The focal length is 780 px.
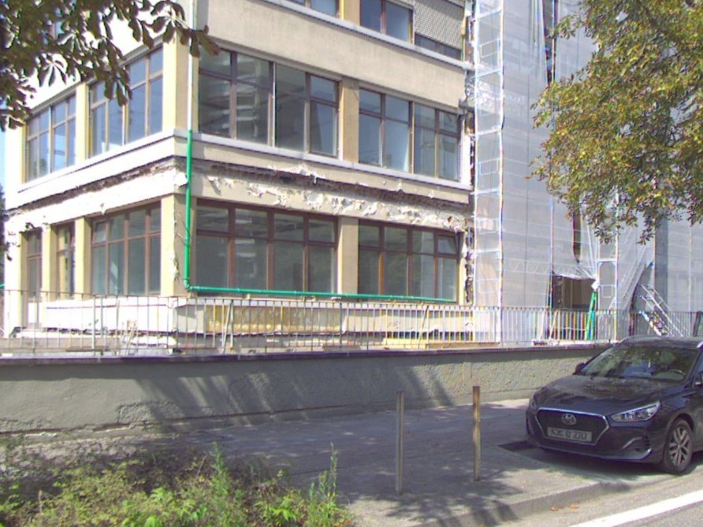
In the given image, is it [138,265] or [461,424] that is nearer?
[461,424]

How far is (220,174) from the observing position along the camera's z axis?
70.4 feet

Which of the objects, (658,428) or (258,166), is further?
(258,166)

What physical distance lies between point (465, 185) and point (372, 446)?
19.9 meters

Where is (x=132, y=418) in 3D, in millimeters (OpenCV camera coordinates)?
(-2733, 1857, 9561)

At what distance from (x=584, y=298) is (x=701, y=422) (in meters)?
24.9

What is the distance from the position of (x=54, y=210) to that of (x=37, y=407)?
19214 mm

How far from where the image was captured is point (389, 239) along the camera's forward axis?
103ft

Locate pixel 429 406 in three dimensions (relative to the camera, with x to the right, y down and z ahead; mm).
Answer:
(1310, 2292, 12951)

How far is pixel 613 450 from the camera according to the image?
27.9ft

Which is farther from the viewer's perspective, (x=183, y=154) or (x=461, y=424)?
(x=183, y=154)

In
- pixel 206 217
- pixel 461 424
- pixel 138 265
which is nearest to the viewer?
pixel 461 424

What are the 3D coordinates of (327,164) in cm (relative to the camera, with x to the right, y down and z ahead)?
(-75, -287, 2381)

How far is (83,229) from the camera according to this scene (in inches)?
972

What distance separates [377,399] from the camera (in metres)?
12.3

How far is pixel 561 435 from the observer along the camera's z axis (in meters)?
8.98

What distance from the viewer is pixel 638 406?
8574mm

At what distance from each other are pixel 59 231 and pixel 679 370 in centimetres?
2259

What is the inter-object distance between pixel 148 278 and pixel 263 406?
16.6 meters

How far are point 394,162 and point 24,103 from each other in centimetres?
2302

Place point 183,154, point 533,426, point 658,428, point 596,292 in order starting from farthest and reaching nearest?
point 596,292, point 183,154, point 533,426, point 658,428

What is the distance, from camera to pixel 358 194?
24.8m

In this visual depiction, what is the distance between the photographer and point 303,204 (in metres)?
23.1
